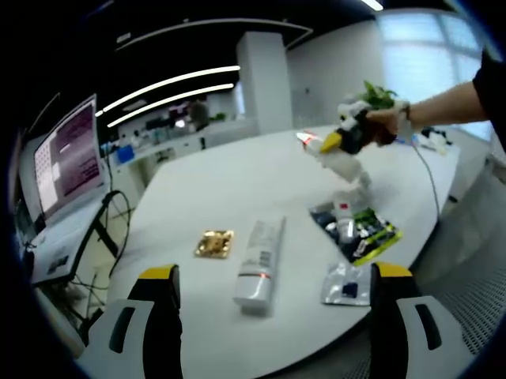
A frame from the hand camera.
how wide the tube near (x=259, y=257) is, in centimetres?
4.5 cm.
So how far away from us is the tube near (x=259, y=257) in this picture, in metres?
0.207 m.
